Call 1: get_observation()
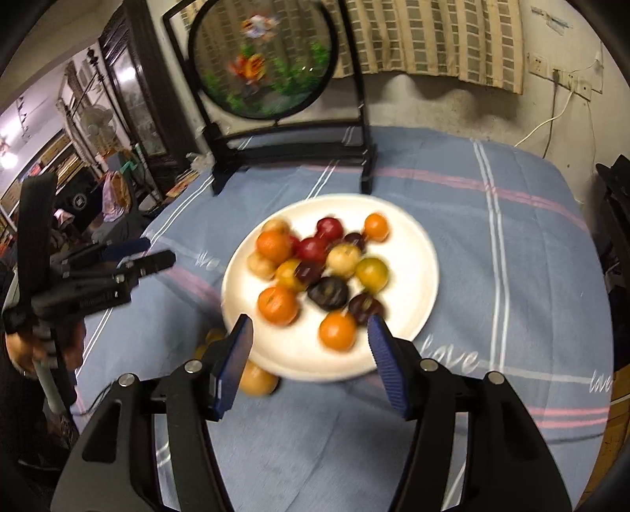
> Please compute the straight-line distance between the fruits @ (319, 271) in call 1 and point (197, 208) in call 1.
36.9 cm
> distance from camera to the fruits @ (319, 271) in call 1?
26.2 cm
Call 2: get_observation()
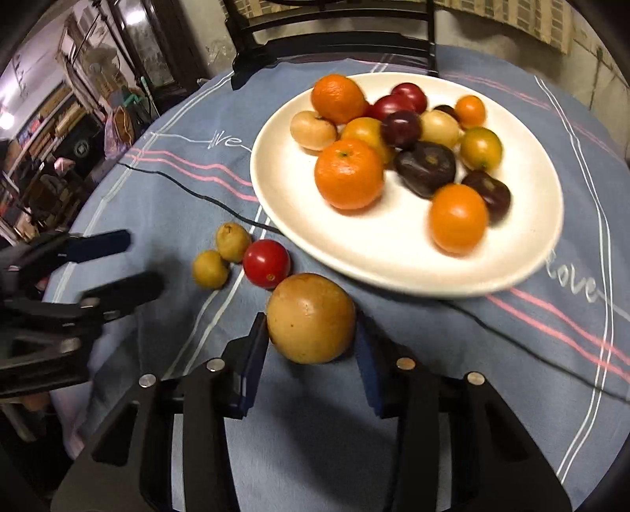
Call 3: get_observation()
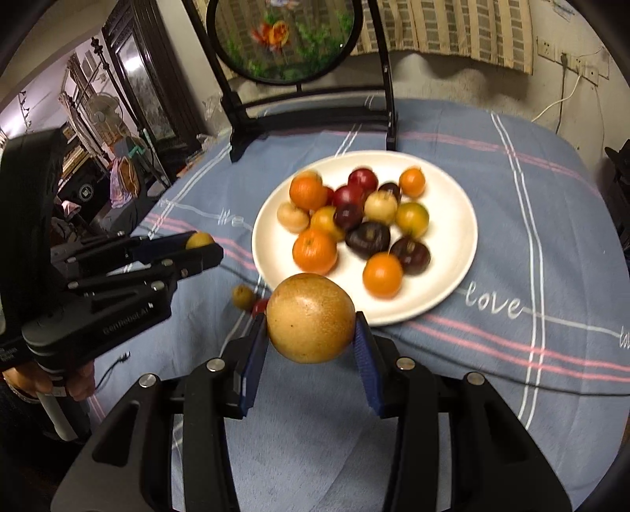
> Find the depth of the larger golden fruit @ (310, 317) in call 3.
10.2 cm
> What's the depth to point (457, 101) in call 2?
16.8 cm
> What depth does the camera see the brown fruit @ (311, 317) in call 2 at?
10.1 cm
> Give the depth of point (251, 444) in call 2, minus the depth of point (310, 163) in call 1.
-38.1 cm
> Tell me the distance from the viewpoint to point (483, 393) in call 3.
5.3 cm
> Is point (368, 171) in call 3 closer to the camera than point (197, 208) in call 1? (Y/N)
Y
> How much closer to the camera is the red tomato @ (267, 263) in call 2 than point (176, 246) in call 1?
27.8 cm
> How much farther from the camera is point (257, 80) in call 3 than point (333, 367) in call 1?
17.1 cm
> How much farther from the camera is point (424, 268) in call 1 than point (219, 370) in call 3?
17.9 cm
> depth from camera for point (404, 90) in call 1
76.4 cm
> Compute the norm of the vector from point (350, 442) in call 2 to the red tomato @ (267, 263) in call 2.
11.5 cm
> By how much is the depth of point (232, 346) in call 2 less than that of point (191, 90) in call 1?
28.6 cm
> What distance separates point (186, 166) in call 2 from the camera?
24.7 cm
